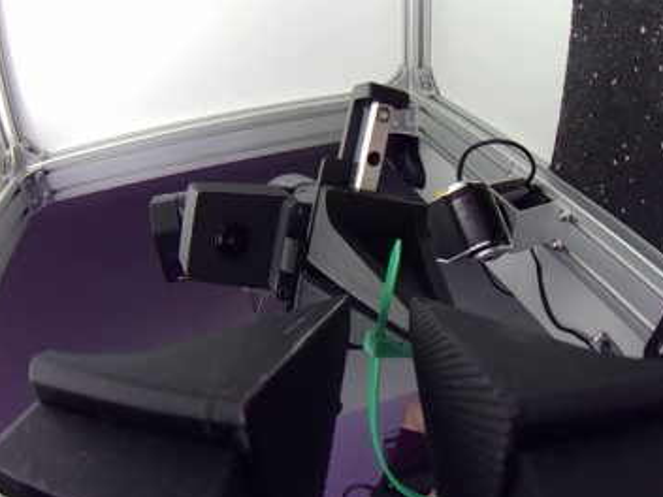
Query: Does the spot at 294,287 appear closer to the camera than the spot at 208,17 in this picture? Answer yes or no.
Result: yes
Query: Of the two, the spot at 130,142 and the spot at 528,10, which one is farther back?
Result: spot at 130,142
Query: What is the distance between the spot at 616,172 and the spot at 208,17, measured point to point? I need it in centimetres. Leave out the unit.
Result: 62.0
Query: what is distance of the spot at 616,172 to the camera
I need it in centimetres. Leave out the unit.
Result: 35.1
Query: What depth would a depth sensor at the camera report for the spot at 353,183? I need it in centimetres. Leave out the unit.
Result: 18.8
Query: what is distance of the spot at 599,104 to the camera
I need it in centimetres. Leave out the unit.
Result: 34.7
